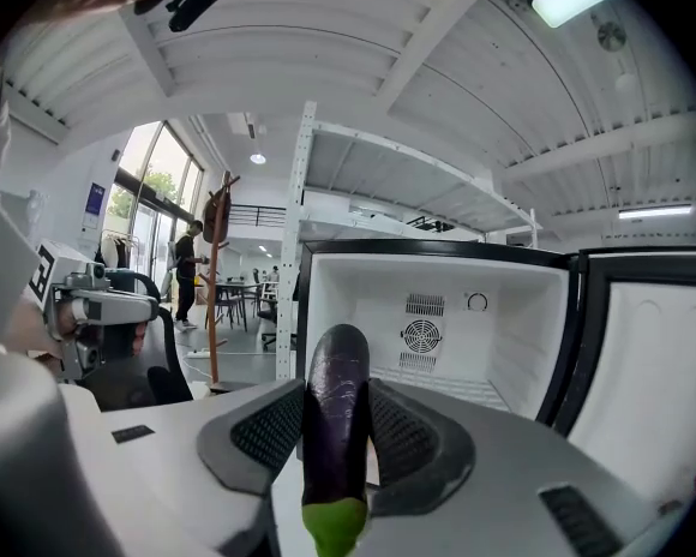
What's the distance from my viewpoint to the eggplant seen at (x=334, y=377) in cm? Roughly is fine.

10 cm

